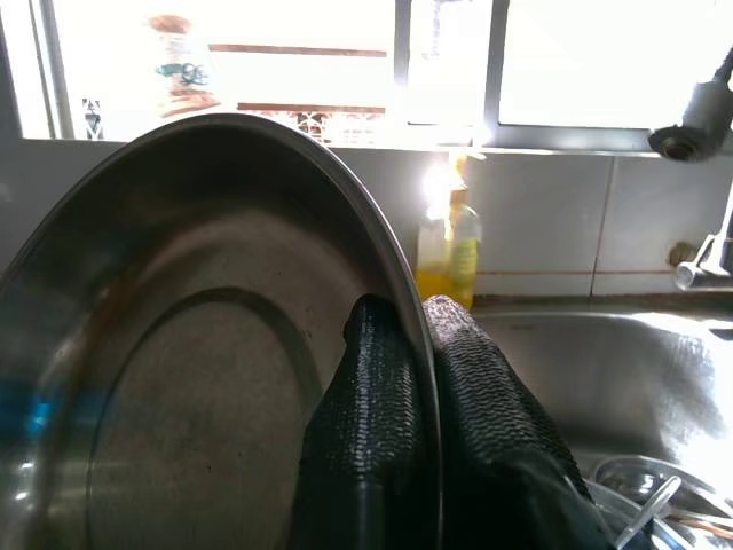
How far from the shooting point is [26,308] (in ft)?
0.549

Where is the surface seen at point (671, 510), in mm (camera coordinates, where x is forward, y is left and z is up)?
(495, -326, -253)

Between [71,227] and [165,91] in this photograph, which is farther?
[165,91]

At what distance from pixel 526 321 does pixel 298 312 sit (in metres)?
0.483

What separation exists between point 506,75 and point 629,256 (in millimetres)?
297

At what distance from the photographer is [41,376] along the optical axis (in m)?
0.171

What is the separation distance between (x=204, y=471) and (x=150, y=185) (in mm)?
93

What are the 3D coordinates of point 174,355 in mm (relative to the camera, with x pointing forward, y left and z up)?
(160, 66, -29)

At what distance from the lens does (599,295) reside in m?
0.637

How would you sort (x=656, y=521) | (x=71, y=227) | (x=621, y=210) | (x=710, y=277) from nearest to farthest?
(x=71, y=227), (x=656, y=521), (x=710, y=277), (x=621, y=210)

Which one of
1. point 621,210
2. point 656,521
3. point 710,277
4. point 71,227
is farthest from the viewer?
point 621,210

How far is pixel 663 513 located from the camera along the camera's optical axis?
0.489 meters

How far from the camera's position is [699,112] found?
0.328 metres

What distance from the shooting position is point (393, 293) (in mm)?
83

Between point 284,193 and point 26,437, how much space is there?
13.2 cm

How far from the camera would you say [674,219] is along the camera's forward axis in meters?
0.616

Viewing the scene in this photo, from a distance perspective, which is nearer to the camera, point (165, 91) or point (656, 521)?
point (656, 521)

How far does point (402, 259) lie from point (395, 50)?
0.617m

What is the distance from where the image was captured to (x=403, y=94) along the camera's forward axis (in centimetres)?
64.2

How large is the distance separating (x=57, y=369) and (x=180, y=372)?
5.6 cm

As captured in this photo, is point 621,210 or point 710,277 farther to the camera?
point 621,210

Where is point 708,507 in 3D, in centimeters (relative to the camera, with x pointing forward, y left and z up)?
(50.3, -37.0, -25.3)

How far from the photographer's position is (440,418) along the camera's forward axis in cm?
6.9
